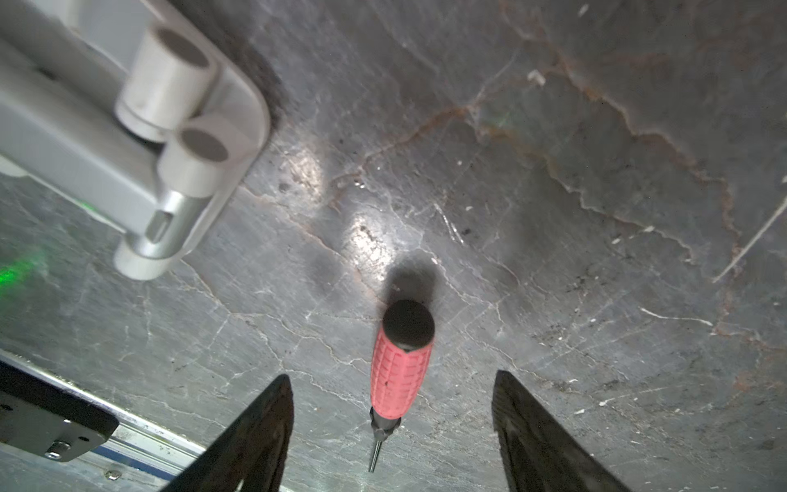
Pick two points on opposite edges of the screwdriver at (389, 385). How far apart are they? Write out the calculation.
Actual span ≈ 1.9 cm
Opposite edges: (371, 381), (417, 393)
Span in pixels = √((417 - 371)² + (393 - 381)²) = 48 px
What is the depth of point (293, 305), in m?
0.114
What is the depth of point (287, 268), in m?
0.104
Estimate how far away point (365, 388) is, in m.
0.145
